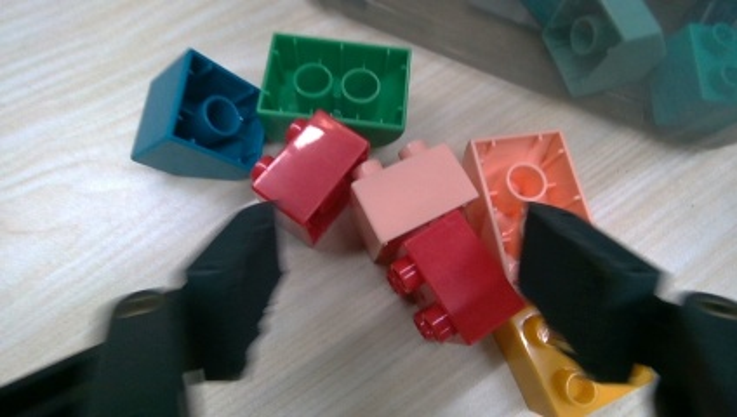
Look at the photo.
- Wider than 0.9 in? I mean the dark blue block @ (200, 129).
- Yep
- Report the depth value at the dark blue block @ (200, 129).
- 12.1 cm
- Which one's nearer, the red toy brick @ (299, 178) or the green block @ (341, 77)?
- The red toy brick
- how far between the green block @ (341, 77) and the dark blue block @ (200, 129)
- 5.2 cm
